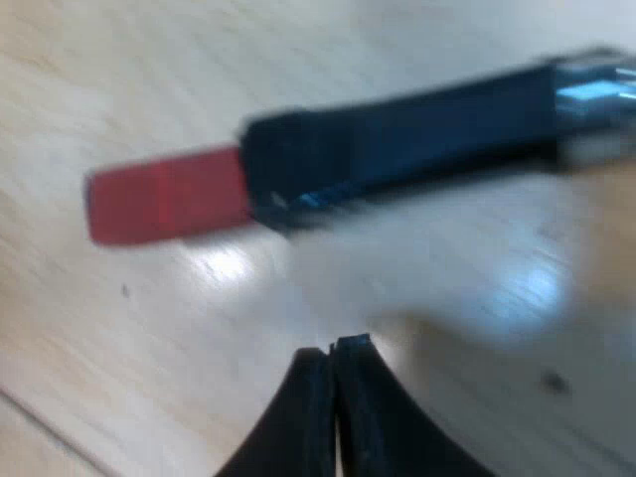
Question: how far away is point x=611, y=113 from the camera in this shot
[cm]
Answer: 11.8 cm

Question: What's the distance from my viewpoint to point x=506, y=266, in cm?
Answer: 14.4 cm

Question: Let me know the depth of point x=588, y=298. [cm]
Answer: 13.8 cm

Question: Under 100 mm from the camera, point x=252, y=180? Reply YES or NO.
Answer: NO

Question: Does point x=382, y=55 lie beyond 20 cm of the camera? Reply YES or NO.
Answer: NO

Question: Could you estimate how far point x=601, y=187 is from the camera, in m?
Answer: 0.137 m

